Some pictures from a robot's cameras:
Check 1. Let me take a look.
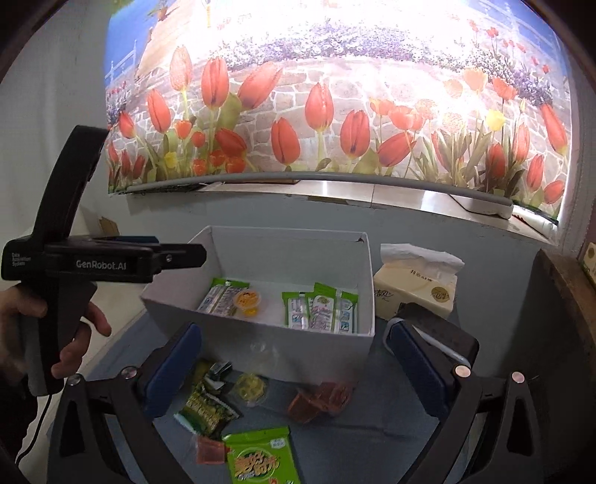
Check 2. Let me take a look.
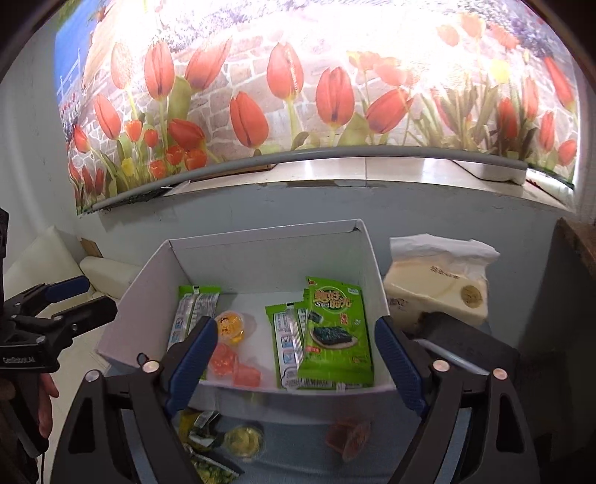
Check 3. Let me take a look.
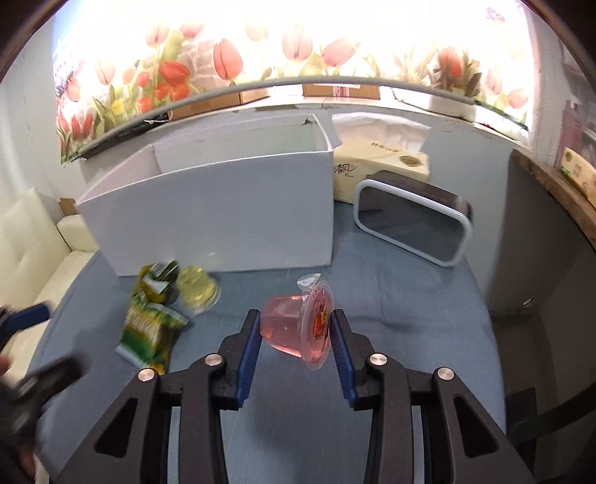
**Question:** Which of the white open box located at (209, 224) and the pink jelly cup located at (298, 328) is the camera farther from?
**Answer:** The white open box.

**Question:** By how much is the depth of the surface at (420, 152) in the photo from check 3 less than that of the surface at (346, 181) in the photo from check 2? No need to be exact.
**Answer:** 109 mm.

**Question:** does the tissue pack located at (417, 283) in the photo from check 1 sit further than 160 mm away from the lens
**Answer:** Yes.

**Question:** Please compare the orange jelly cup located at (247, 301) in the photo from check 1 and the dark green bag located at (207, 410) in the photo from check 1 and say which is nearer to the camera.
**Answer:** The dark green bag.

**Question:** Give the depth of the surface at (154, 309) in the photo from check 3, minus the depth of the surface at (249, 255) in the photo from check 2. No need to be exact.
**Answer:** -139 mm.

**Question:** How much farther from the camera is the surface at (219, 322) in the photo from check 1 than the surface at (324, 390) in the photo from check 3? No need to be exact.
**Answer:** 84 mm.

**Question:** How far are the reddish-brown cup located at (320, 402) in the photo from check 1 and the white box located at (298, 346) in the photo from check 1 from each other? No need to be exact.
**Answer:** About 80 mm.

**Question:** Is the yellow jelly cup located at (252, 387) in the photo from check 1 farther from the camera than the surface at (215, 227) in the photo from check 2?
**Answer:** No.

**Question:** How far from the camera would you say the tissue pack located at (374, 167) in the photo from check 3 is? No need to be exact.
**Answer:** About 259 mm.

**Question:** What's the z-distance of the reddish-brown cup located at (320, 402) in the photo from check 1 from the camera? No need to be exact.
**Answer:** About 226 mm.

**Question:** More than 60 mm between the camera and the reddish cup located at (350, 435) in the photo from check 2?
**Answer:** Yes.

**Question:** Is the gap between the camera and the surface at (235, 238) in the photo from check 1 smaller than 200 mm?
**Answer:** No.

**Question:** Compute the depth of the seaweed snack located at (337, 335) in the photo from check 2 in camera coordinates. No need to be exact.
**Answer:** About 231 mm.

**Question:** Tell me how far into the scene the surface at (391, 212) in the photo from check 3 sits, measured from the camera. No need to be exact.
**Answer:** About 228 mm.

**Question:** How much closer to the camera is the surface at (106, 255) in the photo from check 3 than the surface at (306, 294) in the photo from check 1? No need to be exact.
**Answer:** 178 mm.

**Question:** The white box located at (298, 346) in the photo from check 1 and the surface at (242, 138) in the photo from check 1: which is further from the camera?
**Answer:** The surface at (242, 138) in the photo from check 1.

